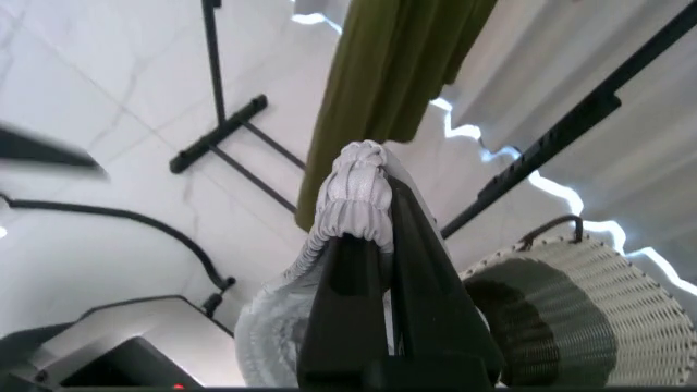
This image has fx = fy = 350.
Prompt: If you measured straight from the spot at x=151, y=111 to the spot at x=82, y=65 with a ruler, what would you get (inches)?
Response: 11.2 in

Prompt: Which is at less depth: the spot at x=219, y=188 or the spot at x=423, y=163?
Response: The spot at x=219, y=188

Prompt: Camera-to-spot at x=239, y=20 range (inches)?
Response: 55.5 in

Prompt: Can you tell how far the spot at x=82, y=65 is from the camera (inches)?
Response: 44.7 in

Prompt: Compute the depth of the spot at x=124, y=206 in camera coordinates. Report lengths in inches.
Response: 37.9 in

